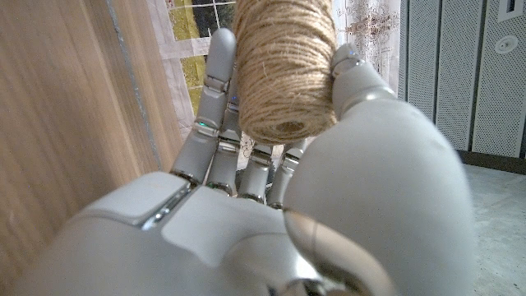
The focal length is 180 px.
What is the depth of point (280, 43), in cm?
9.2
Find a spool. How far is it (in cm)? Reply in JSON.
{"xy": [283, 70], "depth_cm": 9.2}
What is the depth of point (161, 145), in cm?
35.4
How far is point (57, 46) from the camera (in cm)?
14.9
